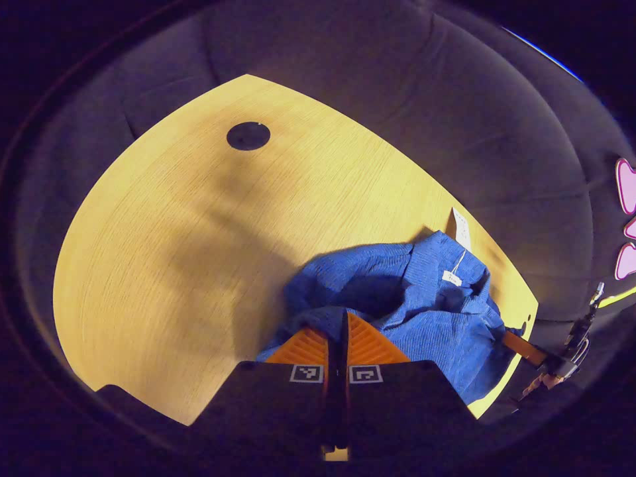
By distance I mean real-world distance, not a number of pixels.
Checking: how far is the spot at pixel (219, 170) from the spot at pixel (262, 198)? 7.6 centimetres
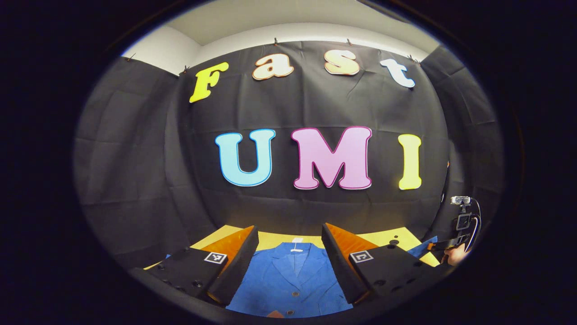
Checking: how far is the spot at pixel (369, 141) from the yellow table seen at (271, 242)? 76.3 centimetres
